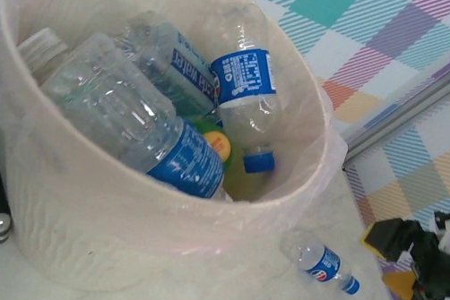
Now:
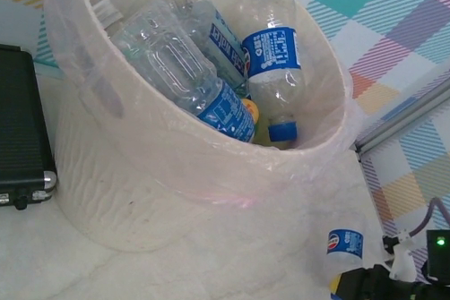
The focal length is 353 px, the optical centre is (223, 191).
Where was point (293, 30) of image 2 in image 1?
[266, 52]
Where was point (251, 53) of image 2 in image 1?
[220, 77]
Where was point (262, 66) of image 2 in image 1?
[232, 93]
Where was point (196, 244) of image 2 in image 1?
[173, 276]
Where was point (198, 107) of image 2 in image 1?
[155, 156]
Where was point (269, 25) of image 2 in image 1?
[239, 46]
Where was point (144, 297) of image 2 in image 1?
out of view
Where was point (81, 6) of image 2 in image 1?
[2, 47]
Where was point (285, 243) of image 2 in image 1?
[269, 265]
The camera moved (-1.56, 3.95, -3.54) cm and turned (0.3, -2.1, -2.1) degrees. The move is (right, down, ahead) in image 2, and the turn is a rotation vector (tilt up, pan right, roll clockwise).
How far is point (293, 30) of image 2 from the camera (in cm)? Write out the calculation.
Match in image 1: (266, 52)
Lens distortion: small
Corrected for the turn = (266, 52) rotated by (-0.3, 2.1, 2.1) degrees = (284, 55)
Parallax in y = 55 - 30 = 25 px
Pixels from centre = 55 - 191 = -136 px
Depth = (focal length · move down - pixels from centre · move ahead) / parallax = (353 · 3.95 - (-136) · (-3.54)) / 25 = (1394.35 - 481.44) / 25 = 912.91 / 25 = 36.5 cm
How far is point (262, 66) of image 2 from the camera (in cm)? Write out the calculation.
Match in image 1: (232, 93)
Lens distortion: small
Corrected for the turn = (232, 93) rotated by (-0.3, 2.1, 2.1) degrees = (248, 95)
Parallax in y = 95 - 66 = 29 px
Pixels from centre = 95 - 191 = -96 px
Depth = (focal length · move down - pixels from centre · move ahead) / parallax = (353 · 3.95 - (-96) · (-3.54)) / 29 = (1394.35 - 339.84) / 29 = 1054.51 / 29 = 36.4 cm
